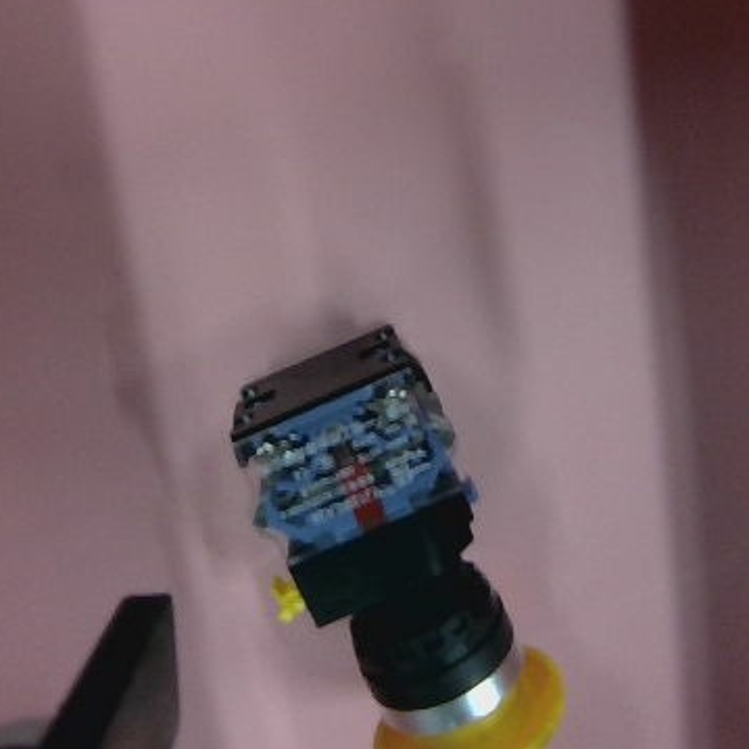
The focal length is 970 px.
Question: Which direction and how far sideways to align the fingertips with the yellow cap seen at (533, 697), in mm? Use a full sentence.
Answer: The horizontal offset in the image from the tool tip to the yellow cap seen at (533, 697) is 14 millimetres to the right.

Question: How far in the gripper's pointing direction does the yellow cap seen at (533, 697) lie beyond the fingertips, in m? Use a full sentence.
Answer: The yellow cap seen at (533, 697) lies ahead of the gripper tips, along the gripper axis, by 0.016 metres.

